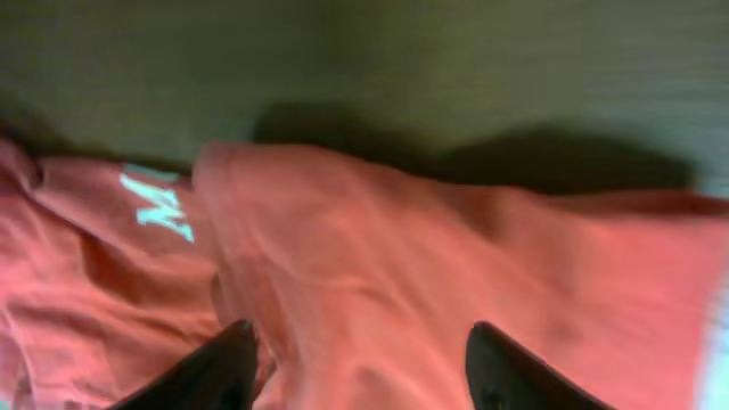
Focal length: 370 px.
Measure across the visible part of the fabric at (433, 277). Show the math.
Real span ≈ 21.0 cm
Edges: (221, 277), (720, 277)
Span in the image = 720 − 221 = 499 px
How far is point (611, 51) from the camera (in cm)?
12.4
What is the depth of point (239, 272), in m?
0.191
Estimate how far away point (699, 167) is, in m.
0.126
